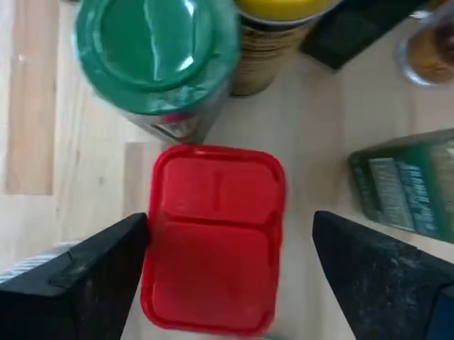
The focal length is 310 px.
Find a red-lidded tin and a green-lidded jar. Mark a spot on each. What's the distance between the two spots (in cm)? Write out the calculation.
Red-lidded tin: at (215, 236), depth ≈ 10.3 cm
Green-lidded jar: at (152, 57), depth ≈ 7.8 cm
Offset in the image plane ≈ 5.4 cm
Depth offset = 10.3 - 7.8 = 2.5 cm
Straight-line distance = sqrt(offset in the image plane^2 + depth offset^2) = sqrt(5.4^2 + 2.5^2) = 6.0 cm
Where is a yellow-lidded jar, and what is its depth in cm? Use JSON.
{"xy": [276, 37], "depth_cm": 10.7}
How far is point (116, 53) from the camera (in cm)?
7.8
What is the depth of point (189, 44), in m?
0.08
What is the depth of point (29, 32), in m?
0.19
